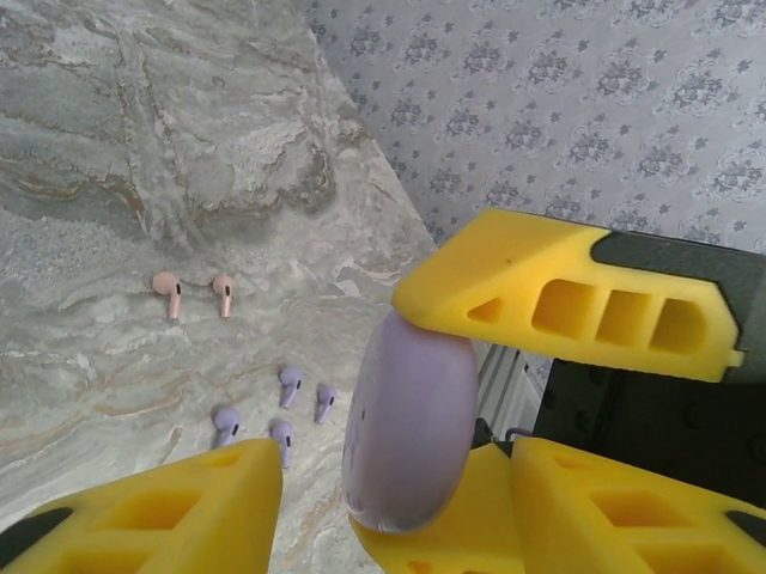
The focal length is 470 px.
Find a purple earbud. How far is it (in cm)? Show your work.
Location: (326, 391)
Edges: (323, 423), (327, 384)
Apparent size = √((327 - 323)² + (423 - 384)²) = 39 px
Real size ≈ 3.3 cm
Depth = focal length · real size / apparent size = 470 · 3.3 / 39 = 39.8 cm
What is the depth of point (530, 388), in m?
0.752
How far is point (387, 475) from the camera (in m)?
0.083
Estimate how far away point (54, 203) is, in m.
0.287
